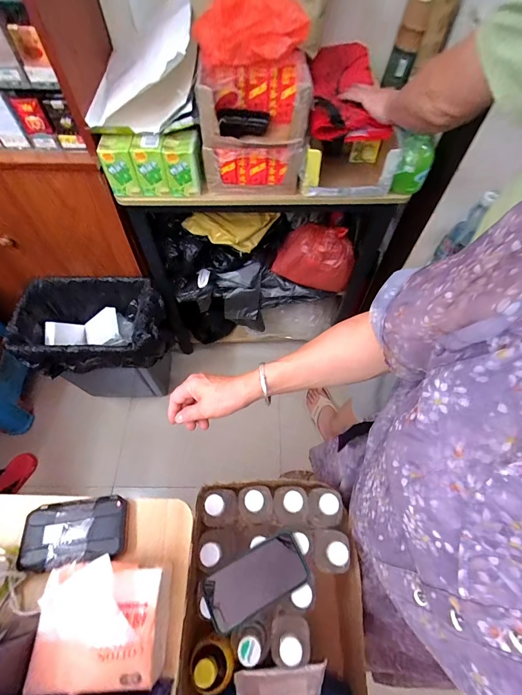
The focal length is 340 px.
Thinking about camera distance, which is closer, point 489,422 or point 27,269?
point 489,422

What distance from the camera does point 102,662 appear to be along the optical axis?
0.326 metres

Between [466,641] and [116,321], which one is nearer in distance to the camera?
[466,641]

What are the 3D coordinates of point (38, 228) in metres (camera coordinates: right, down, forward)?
(-0.589, -0.316, 0.890)

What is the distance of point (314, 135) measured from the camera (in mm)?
712

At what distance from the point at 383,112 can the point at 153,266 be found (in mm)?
720

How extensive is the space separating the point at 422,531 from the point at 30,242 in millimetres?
1115

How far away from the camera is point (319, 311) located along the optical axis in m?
1.324

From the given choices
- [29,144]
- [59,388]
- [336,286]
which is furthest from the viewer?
[59,388]

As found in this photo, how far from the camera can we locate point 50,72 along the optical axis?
0.616m

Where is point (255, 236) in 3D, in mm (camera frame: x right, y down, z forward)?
(-16, -332, 1008)

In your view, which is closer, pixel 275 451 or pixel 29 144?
pixel 29 144

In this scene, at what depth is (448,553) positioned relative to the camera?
20.7 centimetres

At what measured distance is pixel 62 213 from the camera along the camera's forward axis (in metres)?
0.831

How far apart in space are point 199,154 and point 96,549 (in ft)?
2.379

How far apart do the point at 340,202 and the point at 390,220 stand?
19.0 cm

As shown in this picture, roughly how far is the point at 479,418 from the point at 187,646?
0.581m

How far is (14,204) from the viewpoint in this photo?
0.812m

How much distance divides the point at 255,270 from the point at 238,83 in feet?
1.625

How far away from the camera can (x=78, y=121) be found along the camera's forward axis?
26.93 inches

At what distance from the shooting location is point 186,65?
612 millimetres

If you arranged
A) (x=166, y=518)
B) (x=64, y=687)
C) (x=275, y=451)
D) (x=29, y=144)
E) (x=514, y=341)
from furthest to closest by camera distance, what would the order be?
(x=275, y=451) > (x=29, y=144) > (x=166, y=518) > (x=64, y=687) > (x=514, y=341)

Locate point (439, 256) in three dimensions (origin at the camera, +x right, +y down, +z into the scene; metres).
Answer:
(0.490, -0.250, 0.924)
